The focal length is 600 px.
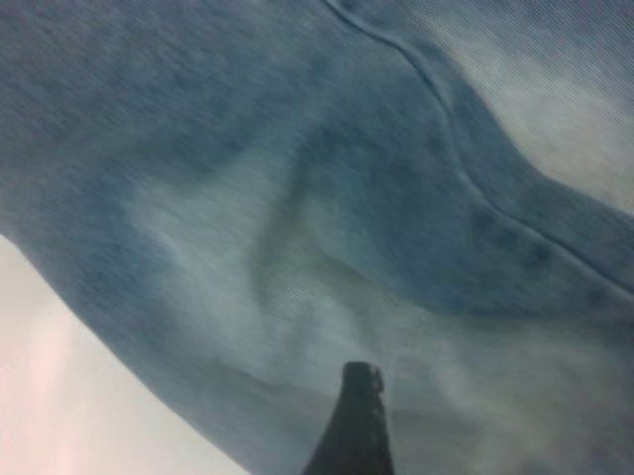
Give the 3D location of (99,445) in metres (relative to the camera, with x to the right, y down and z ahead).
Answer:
(-0.086, 0.083, 0.248)

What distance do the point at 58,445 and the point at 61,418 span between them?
0.01 m

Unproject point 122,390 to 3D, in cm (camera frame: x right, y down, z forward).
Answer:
(-7.8, 6.1, 24.9)

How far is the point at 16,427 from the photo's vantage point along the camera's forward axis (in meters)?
0.26

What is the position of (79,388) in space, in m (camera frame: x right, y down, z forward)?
(-0.096, 0.061, 0.253)

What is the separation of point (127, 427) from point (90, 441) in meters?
0.02

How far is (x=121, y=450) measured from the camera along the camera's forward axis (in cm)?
24.5

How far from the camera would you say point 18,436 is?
0.835ft

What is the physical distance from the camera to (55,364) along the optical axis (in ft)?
0.84

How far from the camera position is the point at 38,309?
256 millimetres

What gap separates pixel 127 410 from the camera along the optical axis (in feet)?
0.81

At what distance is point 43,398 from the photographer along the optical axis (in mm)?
255

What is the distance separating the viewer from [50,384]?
25.5 centimetres

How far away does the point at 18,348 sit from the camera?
257 mm

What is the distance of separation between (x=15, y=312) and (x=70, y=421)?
0.169ft
